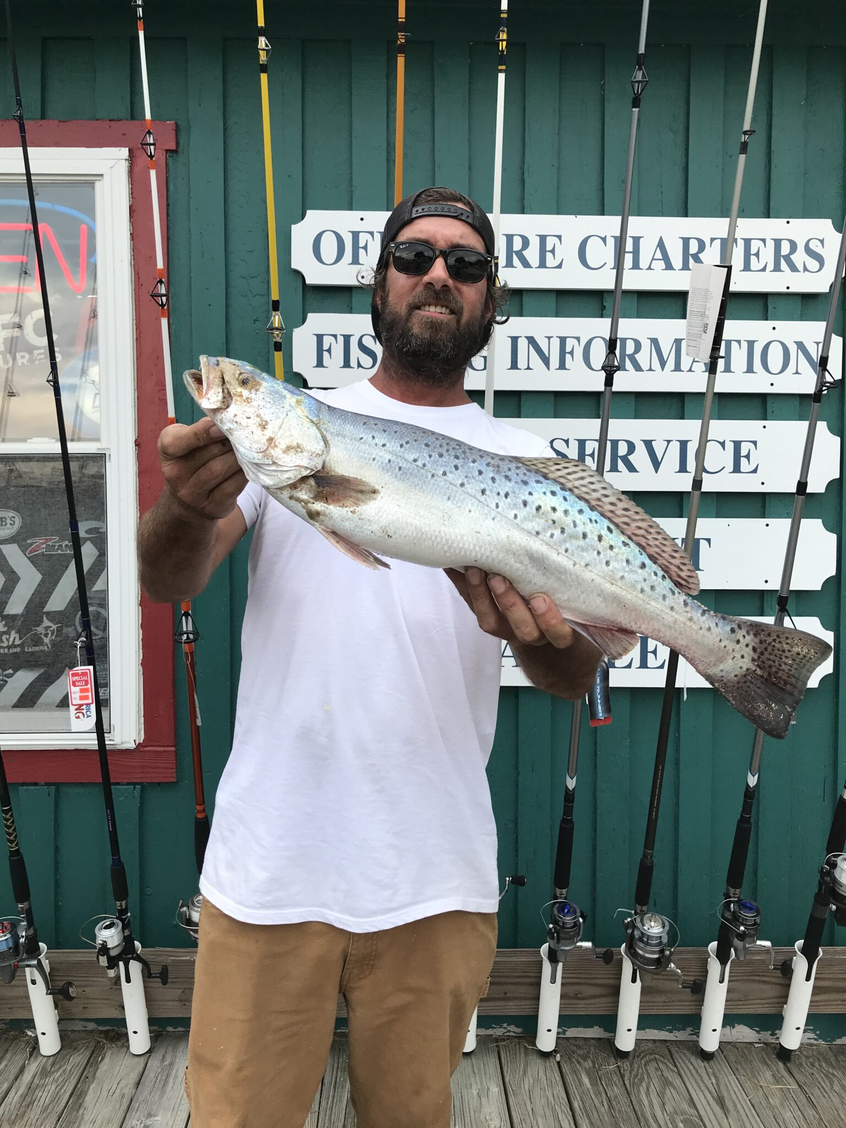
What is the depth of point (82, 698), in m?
3.129
